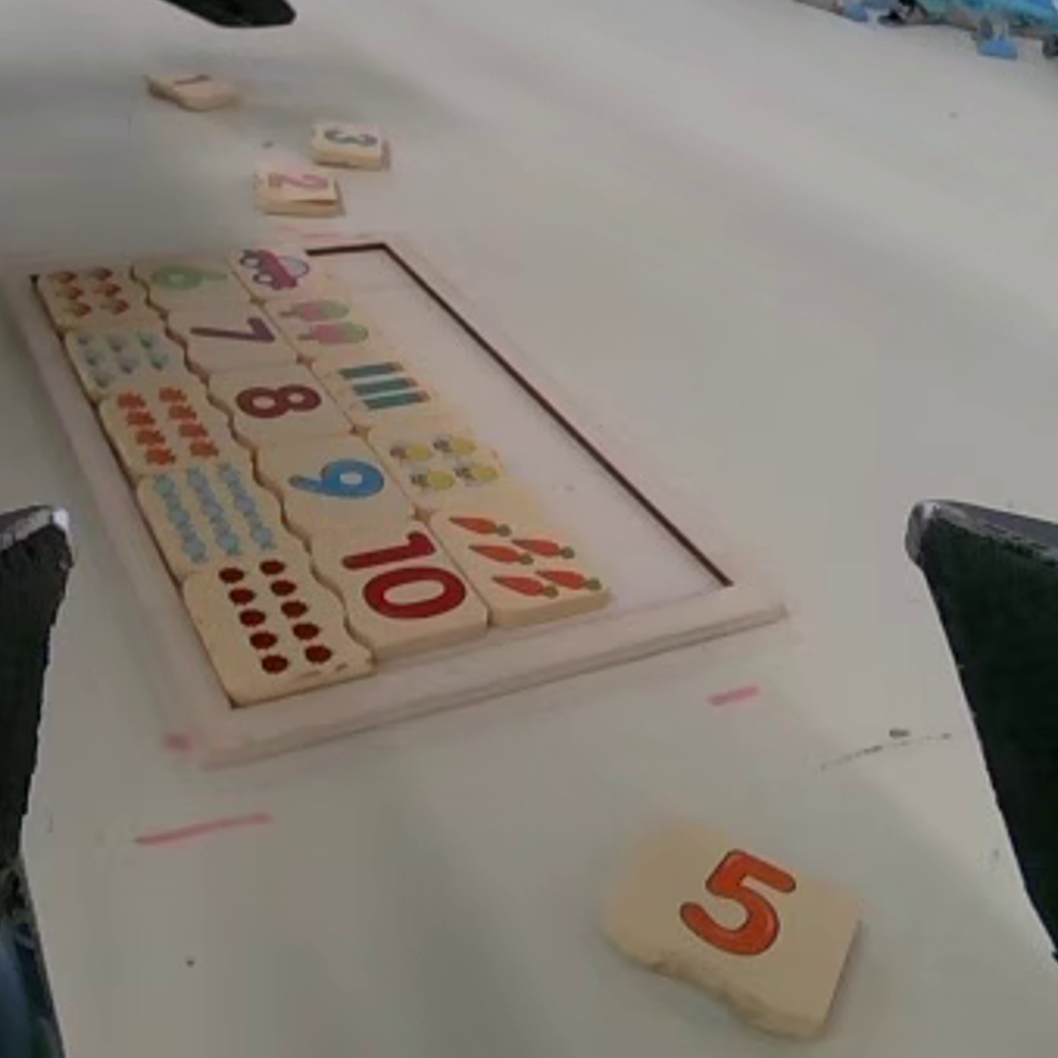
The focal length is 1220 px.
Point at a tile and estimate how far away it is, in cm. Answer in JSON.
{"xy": [722, 919], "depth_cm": 19.3}
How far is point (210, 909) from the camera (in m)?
0.190
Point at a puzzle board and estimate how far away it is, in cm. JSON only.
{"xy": [457, 550], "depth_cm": 26.3}
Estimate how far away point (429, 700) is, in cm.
23.0
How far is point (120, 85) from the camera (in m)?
0.515
